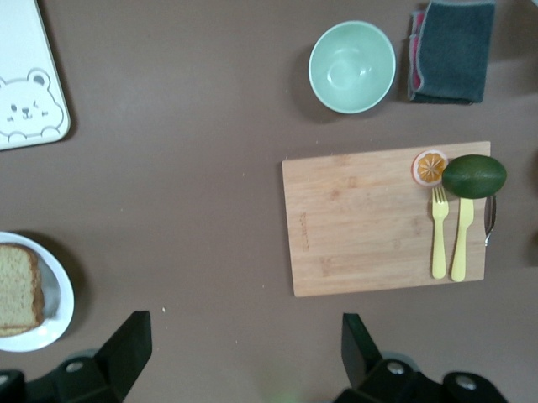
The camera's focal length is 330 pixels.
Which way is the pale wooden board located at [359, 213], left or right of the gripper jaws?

right

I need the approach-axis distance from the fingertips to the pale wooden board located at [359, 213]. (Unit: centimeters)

about 36.6 centimeters

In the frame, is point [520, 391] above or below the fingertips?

below

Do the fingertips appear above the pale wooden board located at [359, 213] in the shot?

no

